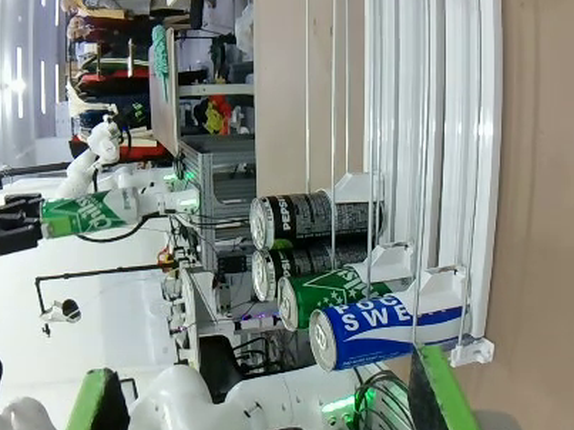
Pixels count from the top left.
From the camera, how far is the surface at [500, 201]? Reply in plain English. The surface at [500, 201] has a depth from the camera of 39.4 cm.
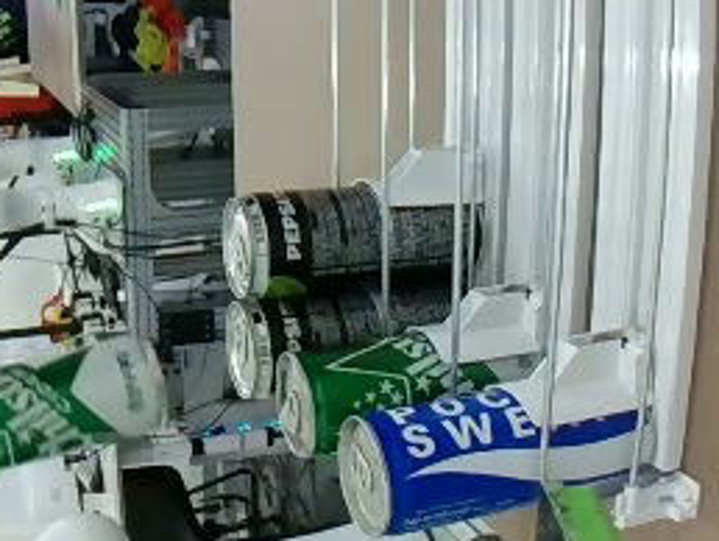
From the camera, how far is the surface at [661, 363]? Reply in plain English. The surface at [661, 363] has a depth from the camera of 43.0 cm.
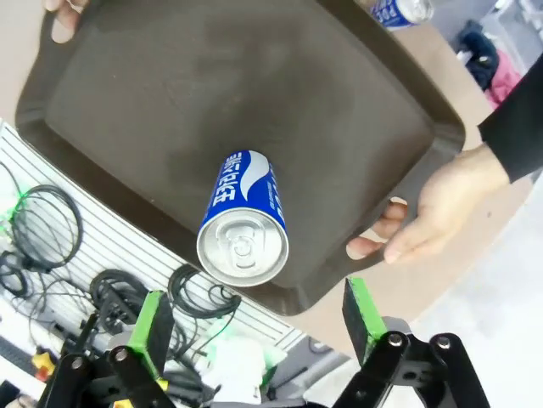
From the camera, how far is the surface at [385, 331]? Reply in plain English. The surface at [385, 331] has a depth from the camera of 10.8 cm.
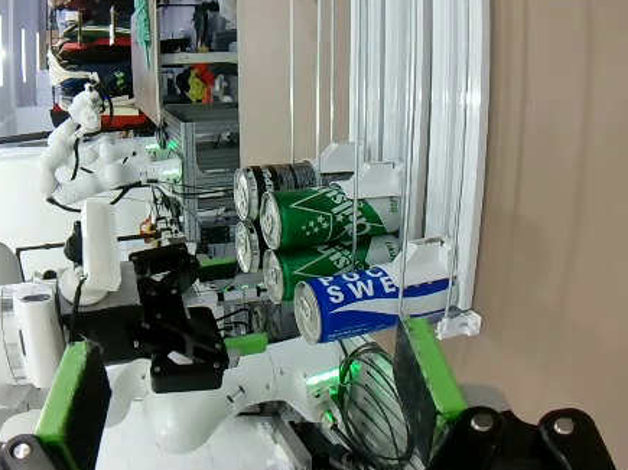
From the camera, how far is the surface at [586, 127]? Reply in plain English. The surface at [586, 127] has a depth from the camera of 30.6 cm.
